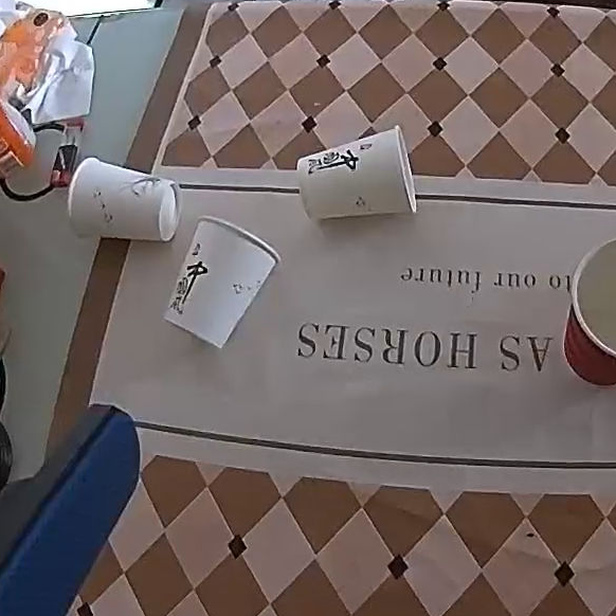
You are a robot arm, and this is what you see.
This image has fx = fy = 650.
camera-to-white paper cup located at (364, 177) distance: 52 centimeters
d(the checkered cloth located at (240, 587), the white paper cup located at (364, 177)): 33 centimeters
the white paper cup located at (364, 177) major axis length: 9 centimeters
